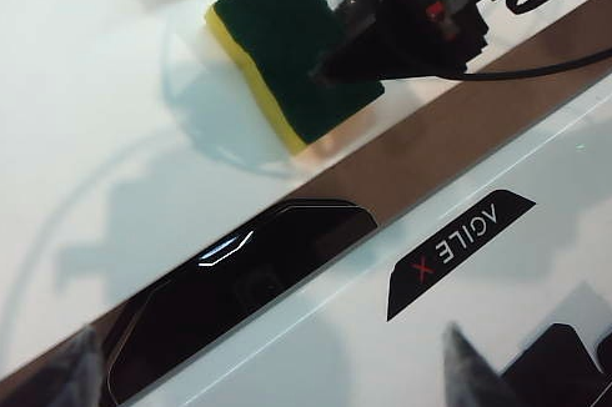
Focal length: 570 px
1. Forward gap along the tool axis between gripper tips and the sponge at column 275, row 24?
26.8 cm
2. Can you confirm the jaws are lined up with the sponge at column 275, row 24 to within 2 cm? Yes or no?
no
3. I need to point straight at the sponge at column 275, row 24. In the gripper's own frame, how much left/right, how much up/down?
2.5 cm left, 3.4 cm down
